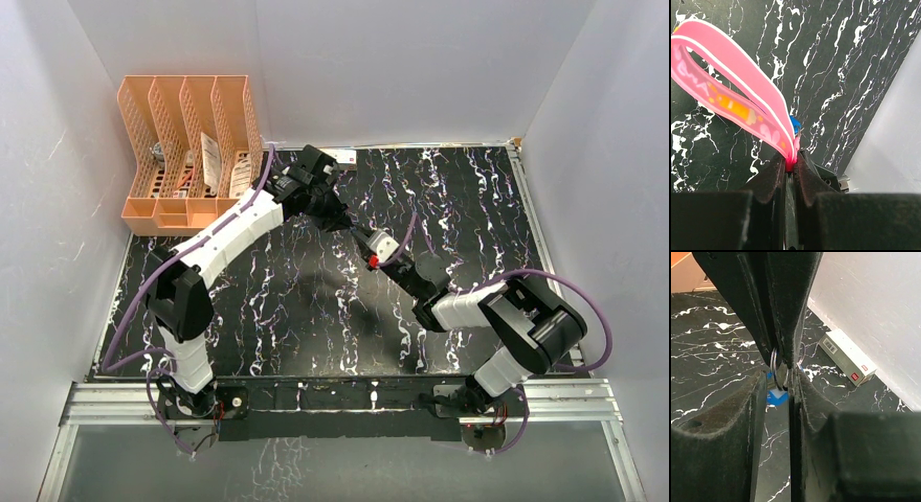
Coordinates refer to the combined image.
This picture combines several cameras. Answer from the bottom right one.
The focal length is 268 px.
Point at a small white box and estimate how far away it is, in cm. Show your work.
Pixel: (846, 357)
Edge pixels: (826, 332), (869, 379)
Size in the image = √((869 - 826)² + (379 - 332)²) = 64 px
Physical size ≈ 12.0 cm
Distance from the camera = focal length × physical size / size in the image = 268 × 12.0 / 64 = 50.2 cm
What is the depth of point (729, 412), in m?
0.083
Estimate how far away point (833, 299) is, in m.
0.626
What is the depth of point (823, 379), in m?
0.466
